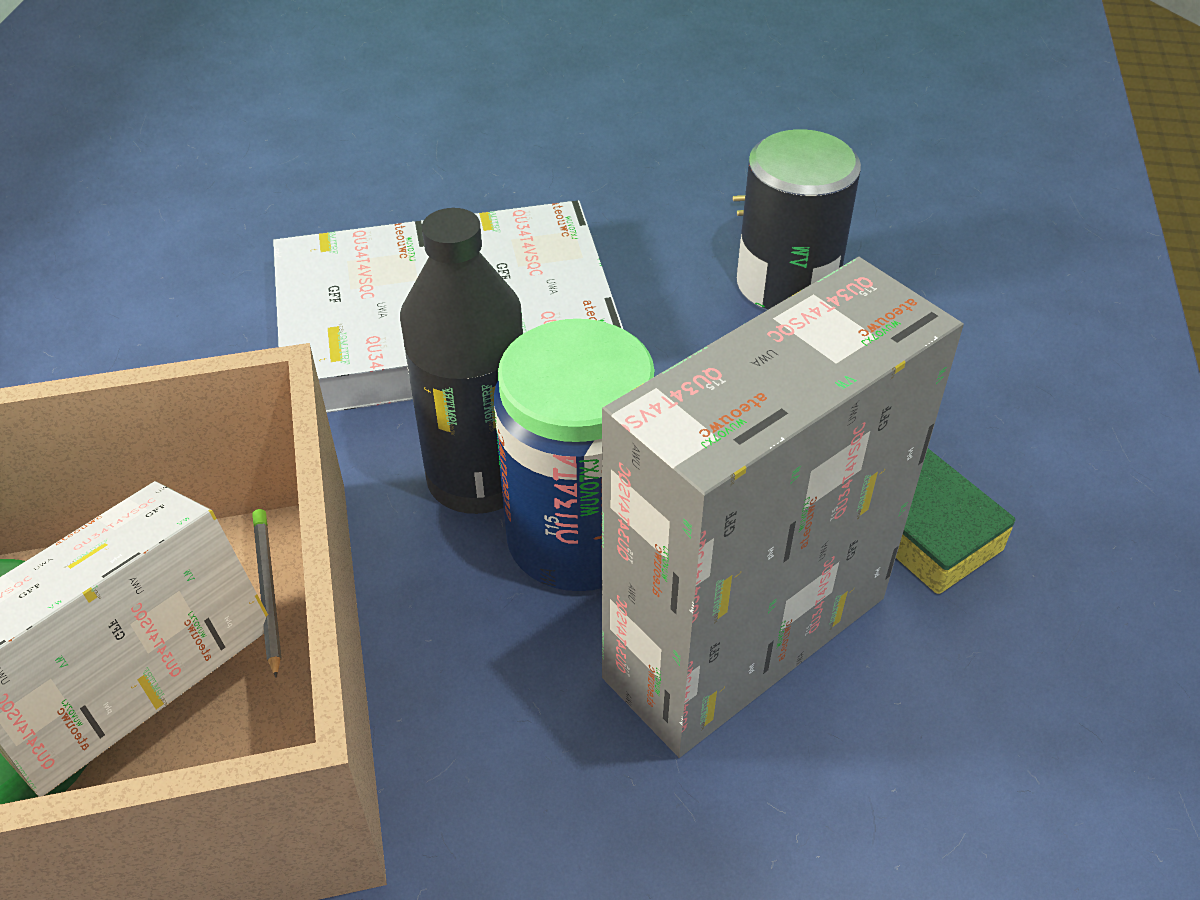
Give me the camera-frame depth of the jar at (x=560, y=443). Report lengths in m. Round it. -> Maybe 0.60 metres.
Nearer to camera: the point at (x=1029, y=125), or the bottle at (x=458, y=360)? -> The bottle at (x=458, y=360) is closer.
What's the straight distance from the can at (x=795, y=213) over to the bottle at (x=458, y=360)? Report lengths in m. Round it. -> Estimated: 0.27 metres.
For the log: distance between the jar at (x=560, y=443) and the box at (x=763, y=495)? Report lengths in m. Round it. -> They're about 0.14 metres apart.
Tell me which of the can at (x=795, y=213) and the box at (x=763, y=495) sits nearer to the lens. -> Pretty sure it's the box.
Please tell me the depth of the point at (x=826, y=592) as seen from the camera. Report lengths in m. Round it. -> Around 0.62 metres.
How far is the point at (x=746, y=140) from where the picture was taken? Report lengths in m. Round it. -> It's roughly 1.01 metres from the lens.
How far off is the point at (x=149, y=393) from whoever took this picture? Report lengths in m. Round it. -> Around 0.65 metres.
